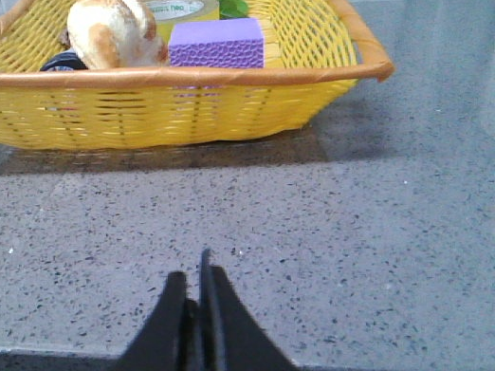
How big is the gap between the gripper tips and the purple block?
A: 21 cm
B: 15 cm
A: 21 cm
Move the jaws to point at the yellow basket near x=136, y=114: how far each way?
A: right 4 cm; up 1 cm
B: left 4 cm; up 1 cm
B: left 4 cm; up 1 cm
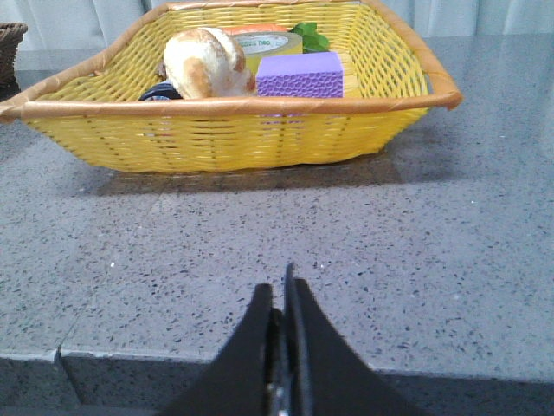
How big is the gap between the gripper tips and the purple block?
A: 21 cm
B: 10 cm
A: 21 cm
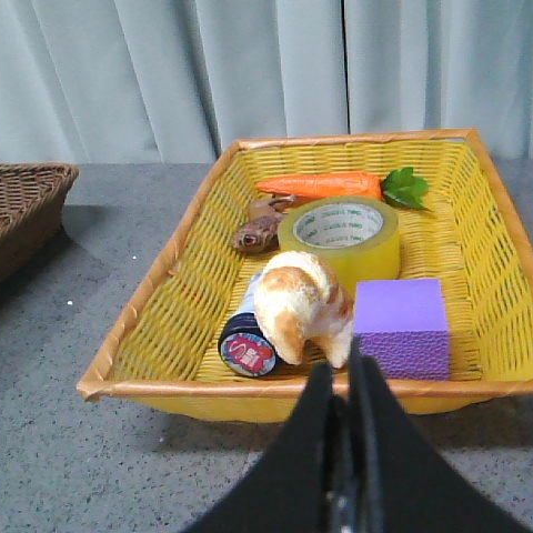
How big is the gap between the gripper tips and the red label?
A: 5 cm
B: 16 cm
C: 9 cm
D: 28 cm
D: 28 cm
